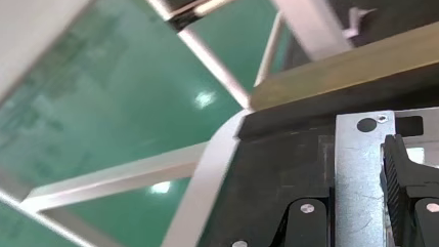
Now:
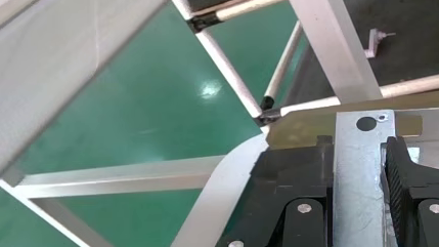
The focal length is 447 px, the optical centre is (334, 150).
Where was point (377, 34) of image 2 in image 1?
[357, 12]
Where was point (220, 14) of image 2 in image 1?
[199, 10]
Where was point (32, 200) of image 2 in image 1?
[41, 212]
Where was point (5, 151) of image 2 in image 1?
out of view
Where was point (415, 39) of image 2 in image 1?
[395, 12]
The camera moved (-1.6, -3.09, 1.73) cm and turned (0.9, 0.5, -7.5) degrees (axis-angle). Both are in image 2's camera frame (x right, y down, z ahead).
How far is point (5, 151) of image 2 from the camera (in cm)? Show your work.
Same point in image 1: out of view, so can't triangulate
Depth by eye ≈ 12.8 cm
